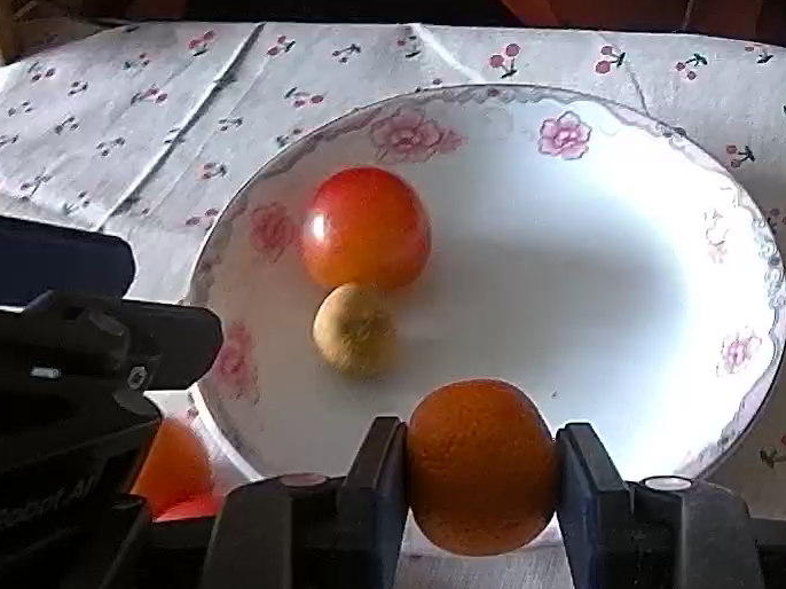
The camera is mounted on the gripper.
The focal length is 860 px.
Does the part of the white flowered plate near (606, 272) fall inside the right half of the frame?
yes
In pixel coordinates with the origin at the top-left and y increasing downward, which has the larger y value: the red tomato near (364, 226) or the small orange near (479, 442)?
the small orange
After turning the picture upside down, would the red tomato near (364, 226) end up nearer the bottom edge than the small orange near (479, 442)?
yes
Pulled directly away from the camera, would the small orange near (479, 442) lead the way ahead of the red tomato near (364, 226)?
no
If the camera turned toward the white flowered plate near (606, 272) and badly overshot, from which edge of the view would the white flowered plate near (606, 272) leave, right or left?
left
